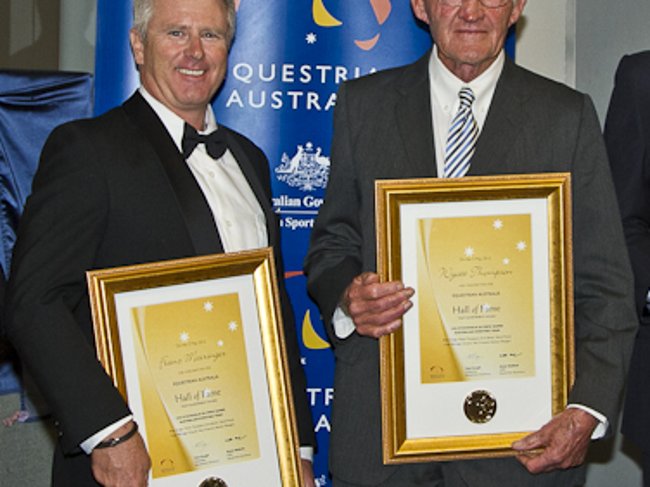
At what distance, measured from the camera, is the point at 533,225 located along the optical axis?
2557 mm

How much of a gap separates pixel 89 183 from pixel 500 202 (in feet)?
3.16

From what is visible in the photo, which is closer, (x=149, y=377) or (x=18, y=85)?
(x=149, y=377)

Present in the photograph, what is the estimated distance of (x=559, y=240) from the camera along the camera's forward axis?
255 centimetres

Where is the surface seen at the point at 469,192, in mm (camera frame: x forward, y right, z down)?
(2546, 344, -121)

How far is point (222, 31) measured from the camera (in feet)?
9.17

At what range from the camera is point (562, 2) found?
15.5 feet

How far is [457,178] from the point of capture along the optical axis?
257cm

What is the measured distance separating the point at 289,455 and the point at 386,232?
1.91ft

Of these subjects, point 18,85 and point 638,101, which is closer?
point 638,101

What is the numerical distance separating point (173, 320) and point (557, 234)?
92 cm

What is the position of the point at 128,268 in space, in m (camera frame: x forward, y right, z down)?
(2.44, -0.43, 0.05)

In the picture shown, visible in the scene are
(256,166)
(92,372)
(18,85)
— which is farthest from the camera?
(18,85)

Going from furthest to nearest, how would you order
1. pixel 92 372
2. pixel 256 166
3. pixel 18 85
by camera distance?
pixel 18 85 → pixel 256 166 → pixel 92 372

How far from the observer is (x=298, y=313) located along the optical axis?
157 inches

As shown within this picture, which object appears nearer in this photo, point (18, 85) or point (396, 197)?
point (396, 197)

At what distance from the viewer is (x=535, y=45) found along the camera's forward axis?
4698 millimetres

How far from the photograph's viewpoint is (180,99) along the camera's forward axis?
2753 mm

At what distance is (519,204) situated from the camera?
8.38ft

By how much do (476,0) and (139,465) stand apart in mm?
1403

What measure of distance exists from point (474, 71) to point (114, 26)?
1558 millimetres

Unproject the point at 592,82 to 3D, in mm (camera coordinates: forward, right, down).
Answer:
(4647, 1182, -715)

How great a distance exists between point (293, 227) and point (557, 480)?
5.12 feet
